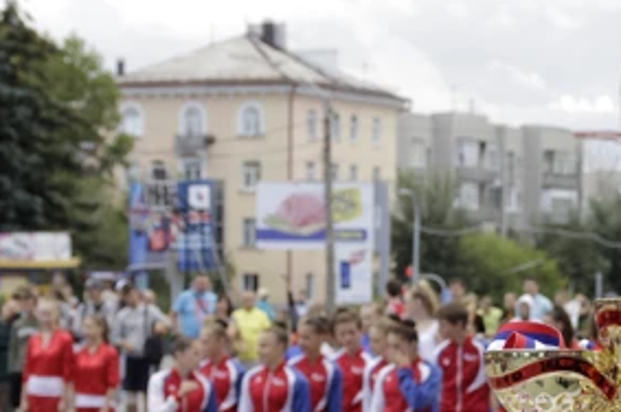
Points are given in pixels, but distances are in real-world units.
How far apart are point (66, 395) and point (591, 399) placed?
17557 mm

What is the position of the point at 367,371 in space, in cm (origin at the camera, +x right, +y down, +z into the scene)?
(41, 119, 1360)

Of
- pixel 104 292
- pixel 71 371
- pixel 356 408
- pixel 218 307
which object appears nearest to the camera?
pixel 356 408

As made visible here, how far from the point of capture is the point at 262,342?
1314 cm

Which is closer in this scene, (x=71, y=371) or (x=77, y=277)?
(x=71, y=371)

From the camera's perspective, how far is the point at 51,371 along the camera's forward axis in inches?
795

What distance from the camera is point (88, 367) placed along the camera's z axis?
768 inches

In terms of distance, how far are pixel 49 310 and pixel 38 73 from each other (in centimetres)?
4086

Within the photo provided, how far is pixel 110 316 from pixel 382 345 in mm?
16413

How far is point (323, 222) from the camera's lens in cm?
5620

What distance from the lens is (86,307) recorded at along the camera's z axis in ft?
99.0

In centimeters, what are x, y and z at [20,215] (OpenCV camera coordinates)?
(-794, 28, 5269)

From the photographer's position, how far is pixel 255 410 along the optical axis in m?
13.3

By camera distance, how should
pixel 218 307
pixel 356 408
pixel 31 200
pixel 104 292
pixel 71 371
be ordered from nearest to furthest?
pixel 356 408, pixel 71 371, pixel 218 307, pixel 104 292, pixel 31 200

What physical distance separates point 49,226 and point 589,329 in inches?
1597

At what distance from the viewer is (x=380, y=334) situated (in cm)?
1376

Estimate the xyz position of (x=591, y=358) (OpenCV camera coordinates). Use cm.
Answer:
(50, 27, 335)

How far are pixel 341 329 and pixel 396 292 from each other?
803 centimetres

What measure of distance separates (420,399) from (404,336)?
466 millimetres

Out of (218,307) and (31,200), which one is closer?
(218,307)

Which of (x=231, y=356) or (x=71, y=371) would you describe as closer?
(x=231, y=356)

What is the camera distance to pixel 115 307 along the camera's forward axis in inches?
1160

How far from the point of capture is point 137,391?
92.9 feet
